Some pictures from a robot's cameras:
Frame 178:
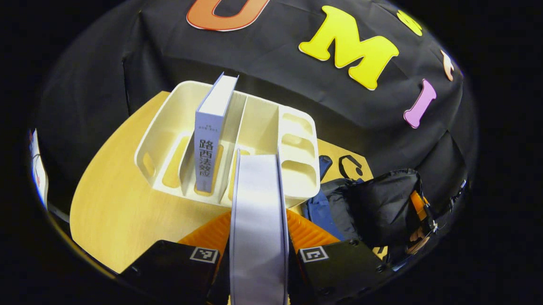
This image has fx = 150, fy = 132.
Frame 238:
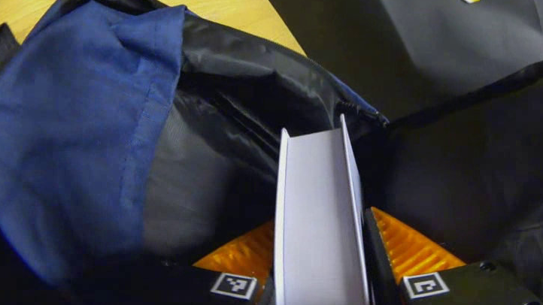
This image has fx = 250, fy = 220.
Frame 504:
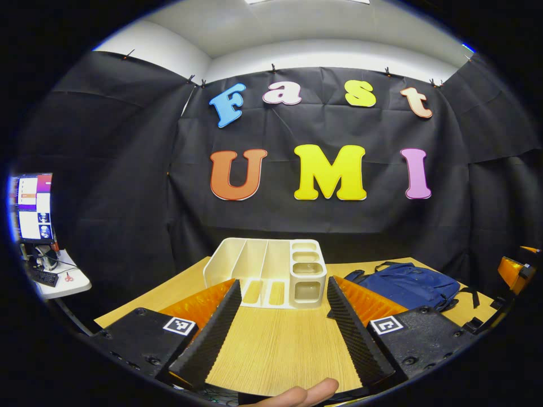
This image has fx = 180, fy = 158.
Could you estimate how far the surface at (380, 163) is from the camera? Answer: 0.695m
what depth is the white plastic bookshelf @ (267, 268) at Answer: 0.584m
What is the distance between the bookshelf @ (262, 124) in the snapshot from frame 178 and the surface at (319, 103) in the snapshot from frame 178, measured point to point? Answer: 0.275m
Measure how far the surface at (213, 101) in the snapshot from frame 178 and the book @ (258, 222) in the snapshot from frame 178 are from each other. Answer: 0.165m
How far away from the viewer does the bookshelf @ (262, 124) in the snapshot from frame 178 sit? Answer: 0.386m
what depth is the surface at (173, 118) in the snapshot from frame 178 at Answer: 0.286m
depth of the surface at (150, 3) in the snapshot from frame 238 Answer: 0.108m
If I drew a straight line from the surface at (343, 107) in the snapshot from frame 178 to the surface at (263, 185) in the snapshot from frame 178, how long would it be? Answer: 0.553m
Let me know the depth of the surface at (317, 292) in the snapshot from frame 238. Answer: 0.082m
